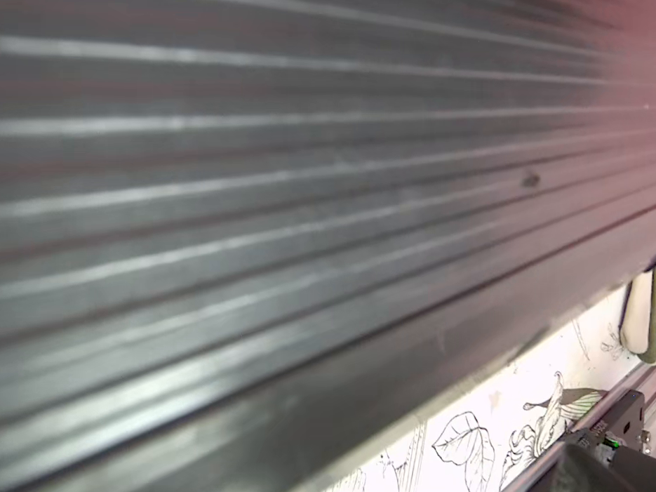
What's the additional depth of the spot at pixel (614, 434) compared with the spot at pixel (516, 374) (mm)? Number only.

90

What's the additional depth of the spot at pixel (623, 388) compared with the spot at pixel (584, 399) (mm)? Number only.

55

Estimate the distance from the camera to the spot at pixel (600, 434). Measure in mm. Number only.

363

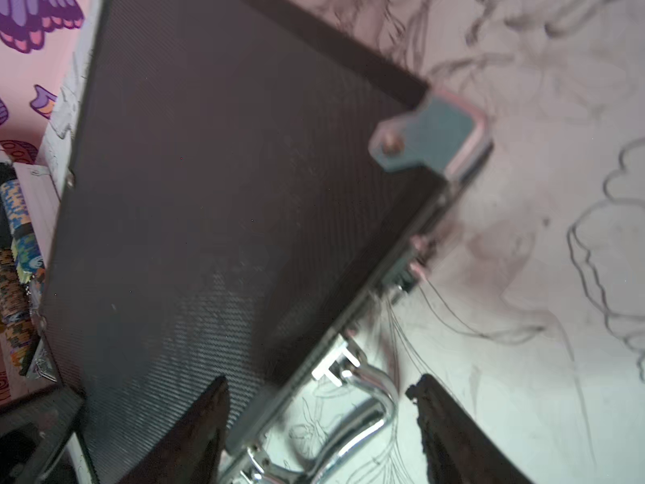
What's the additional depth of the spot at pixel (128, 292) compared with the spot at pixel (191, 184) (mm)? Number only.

30

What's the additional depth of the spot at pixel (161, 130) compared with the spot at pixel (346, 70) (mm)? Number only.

47

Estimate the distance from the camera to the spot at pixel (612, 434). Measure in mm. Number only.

99

